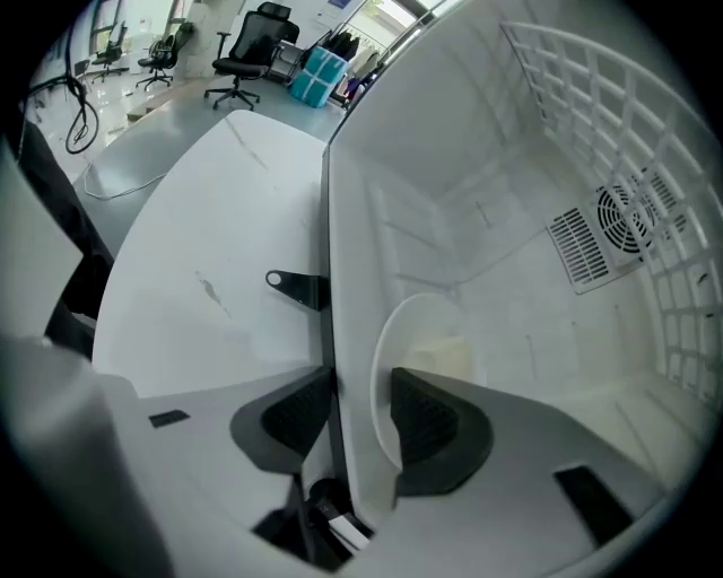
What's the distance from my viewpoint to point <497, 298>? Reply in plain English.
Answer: Along the camera's viewing axis, point <497, 298> is 18.2 centimeters out.
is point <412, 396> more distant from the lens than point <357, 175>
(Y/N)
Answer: N
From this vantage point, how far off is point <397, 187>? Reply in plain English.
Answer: The camera depth at point <397, 187> is 21.1 centimeters.
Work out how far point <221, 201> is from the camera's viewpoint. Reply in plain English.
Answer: The camera sees point <221, 201> at a depth of 13.3 centimeters.
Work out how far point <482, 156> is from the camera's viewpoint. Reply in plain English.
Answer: Looking through the camera, point <482, 156> is about 18.6 centimeters away.
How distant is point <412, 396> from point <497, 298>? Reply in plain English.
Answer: The Euclidean distance from point <497, 298> to point <412, 396> measures 18.8 centimeters.
